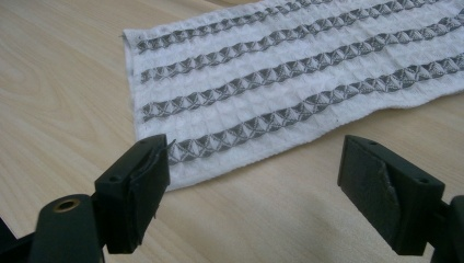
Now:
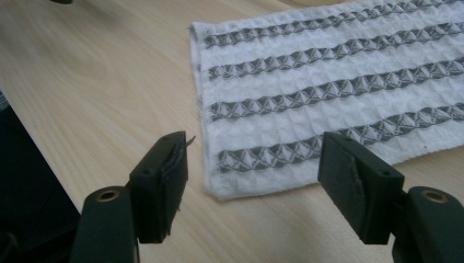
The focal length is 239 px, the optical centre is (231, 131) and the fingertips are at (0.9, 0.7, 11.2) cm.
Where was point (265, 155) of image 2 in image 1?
[193, 147]
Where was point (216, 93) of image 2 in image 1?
[147, 95]
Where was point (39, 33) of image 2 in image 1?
out of view
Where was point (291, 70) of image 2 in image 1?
[220, 65]
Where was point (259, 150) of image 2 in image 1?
[187, 143]
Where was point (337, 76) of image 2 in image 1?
[262, 65]
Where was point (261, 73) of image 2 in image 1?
[191, 71]
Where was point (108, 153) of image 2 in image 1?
[42, 166]
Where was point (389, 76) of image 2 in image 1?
[308, 61]
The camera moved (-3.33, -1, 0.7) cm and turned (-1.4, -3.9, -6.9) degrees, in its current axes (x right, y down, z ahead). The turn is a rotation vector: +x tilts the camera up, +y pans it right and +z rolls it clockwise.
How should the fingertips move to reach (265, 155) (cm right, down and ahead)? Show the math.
In image 1: (193, 147)
Lens distortion: small
Corrected for the turn = (193, 147) rotated by (1.4, 3.9, 6.9) degrees = (208, 137)
Parallax in x = 208 − 265 = -57 px
Pixels from centre = 208 − 231 = -23 px
Depth = (focal length × move right − pixels from centre × move ahead) ÷ parallax = (239 × (-3.33) − (-23) × 0.7) ÷ (-57) = (-795.87 − (-16.1)) ÷ (-57) = -779.77 ÷ (-57) = 13.7 cm
Right of the camera = (x − centre x) × depth ÷ focal length = (265 − 231) × 13.7 ÷ 239 = 1.9 cm
Down from the camera = (y − centre y) × depth ÷ focal length = (155 − 131) × 13.7 ÷ 239 = 1.4 cm
Offset = (right, down, depth) − fingertips = (1.9, 1.4, 13.7) − (0.9, 0.7, 11.2) = (1.0, 0.7, 2.5) cm
Would the fingertips close on that exact spot? no
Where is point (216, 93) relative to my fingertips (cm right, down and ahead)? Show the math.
In image 1: (147, 95)
Lens distortion: small
Corrected for the turn = (147, 95) rotated by (1.4, 3.9, 6.9) degrees = (170, 81)
Parallax in x = 170 − 216 = -46 px
Pixels from centre = 170 − 231 = -61 px
Depth = (focal length × move right − pixels from centre × move ahead) ÷ parallax = (239 × (-3.33) − (-61) × 0.7) ÷ (-46) = (-795.87 − (-42.7)) ÷ (-46) = -753.17 ÷ (-46) = 16.4 cm
Right of the camera = (x − centre x) × depth ÷ focal length = (216 − 231) × 16.4 ÷ 239 = -1.0 cm
Down from the camera = (y − centre y) × depth ÷ focal length = (93 − 131) × 16.4 ÷ 239 = -2.6 cm
Offset = (right, down, depth) − fingertips = (-1.0, -2.6, 16.4) − (0.9, 0.7, 11.2) = (-1.9, -3.3, 5.2) cm
Would the fingertips close on that exact spot? no
